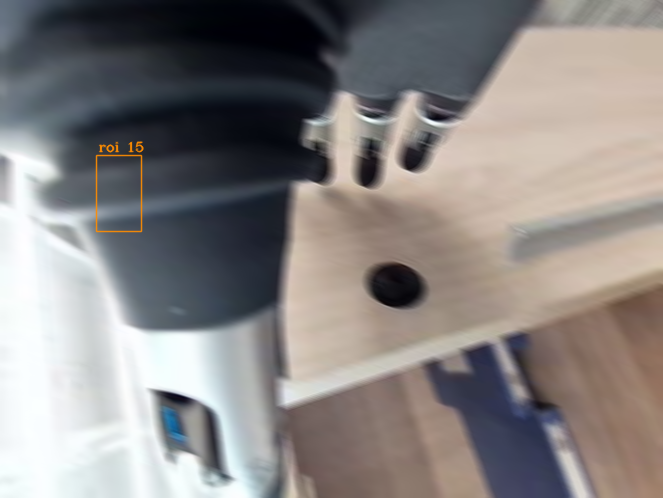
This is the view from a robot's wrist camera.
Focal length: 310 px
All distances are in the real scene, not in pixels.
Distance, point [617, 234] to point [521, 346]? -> 37.7 centimetres
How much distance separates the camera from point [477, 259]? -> 16.5 centimetres
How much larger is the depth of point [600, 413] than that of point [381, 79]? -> 31.7 centimetres
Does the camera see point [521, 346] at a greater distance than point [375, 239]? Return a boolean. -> true
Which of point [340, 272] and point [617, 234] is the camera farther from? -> point [617, 234]
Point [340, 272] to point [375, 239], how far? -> 2.8 centimetres
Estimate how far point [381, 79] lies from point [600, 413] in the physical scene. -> 52.4 centimetres
